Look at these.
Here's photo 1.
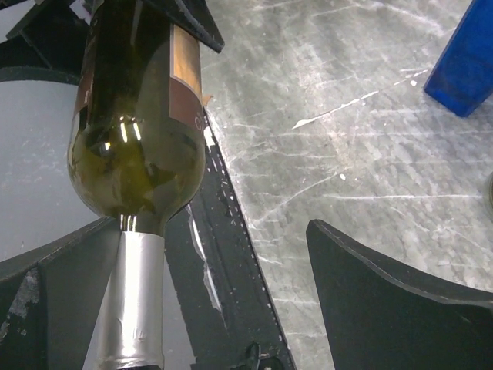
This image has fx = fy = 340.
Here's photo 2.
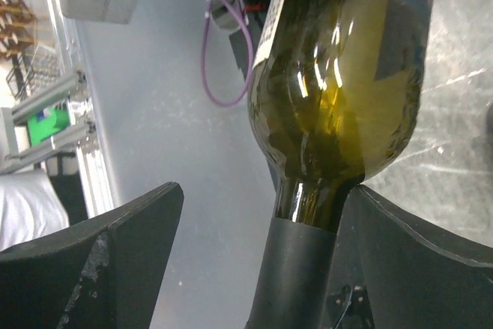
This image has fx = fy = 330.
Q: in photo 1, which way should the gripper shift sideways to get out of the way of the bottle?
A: right
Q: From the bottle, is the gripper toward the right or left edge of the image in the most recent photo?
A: left
